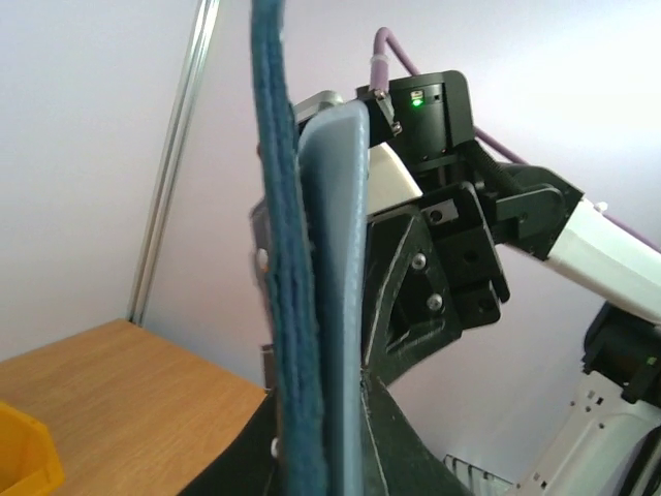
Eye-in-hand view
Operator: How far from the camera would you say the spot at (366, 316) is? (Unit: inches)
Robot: About 5.7 in.
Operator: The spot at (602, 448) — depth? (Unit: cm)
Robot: The depth is 38.7 cm.
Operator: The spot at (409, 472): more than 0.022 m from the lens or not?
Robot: Yes
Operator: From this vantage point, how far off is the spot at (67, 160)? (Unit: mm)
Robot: Close to 635 mm.
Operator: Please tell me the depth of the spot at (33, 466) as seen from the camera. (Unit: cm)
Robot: It's about 46.0 cm away.
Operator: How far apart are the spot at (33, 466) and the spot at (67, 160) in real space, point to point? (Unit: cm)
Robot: Roughly 43.2 cm in a straight line.
